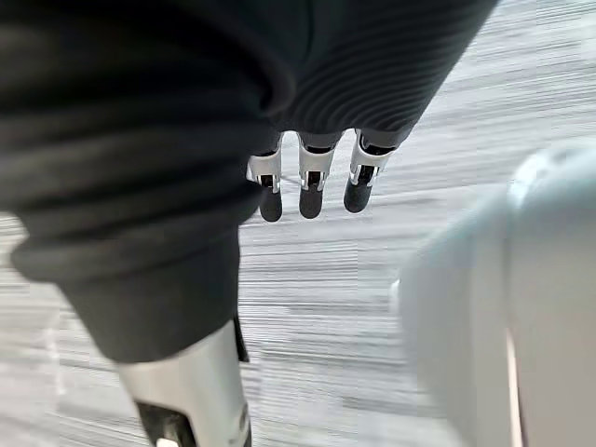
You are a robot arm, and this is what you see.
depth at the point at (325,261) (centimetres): 58.8
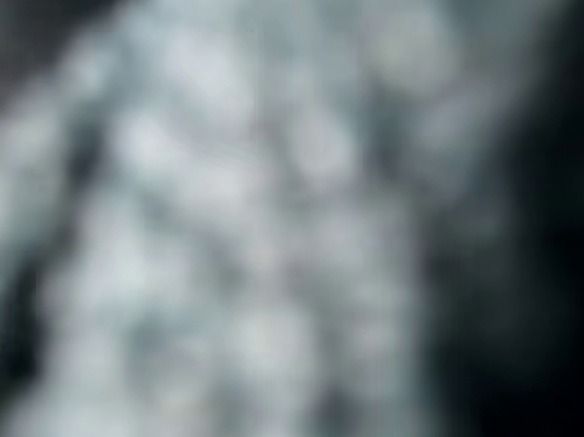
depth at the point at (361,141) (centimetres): 7.5
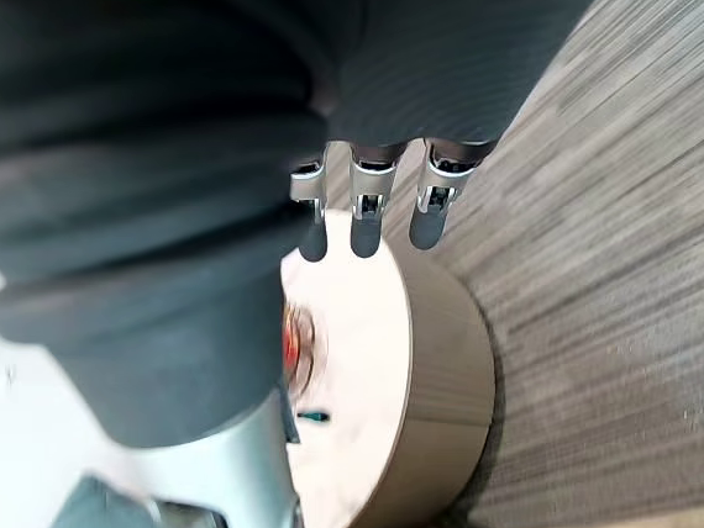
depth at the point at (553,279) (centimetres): 61.9
